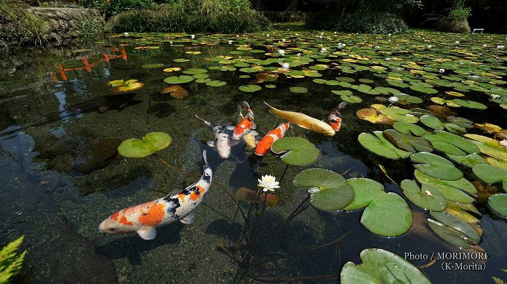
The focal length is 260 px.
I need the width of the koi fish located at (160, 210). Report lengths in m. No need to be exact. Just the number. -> 0.1
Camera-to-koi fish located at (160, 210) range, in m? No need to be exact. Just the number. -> 1.1
